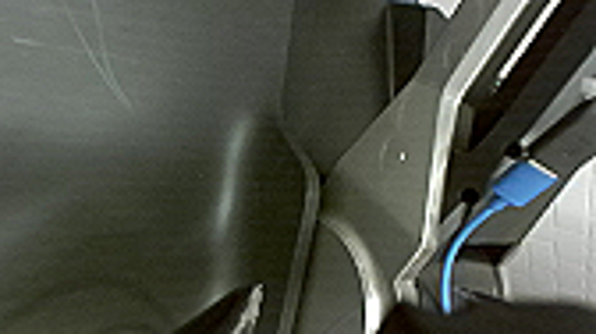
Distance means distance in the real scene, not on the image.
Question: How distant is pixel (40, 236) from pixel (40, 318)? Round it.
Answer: around 4 centimeters

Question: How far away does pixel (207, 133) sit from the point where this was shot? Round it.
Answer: around 19 centimeters

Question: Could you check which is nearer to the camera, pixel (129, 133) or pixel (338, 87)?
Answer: pixel (129, 133)

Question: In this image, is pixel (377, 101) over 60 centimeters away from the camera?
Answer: no

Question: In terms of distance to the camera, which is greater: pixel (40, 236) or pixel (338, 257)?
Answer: pixel (338, 257)

